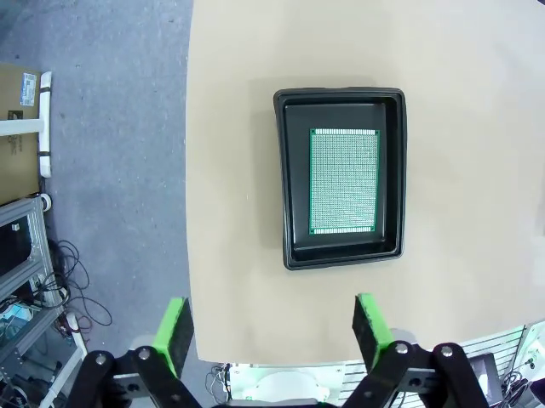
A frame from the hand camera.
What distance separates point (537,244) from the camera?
roughly 379 mm
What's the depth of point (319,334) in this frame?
roughly 391 mm
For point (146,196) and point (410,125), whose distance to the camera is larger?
point (146,196)
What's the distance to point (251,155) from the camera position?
roughly 327 mm
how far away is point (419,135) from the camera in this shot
roughly 328 mm
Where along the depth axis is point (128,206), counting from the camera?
roughly 1229 mm
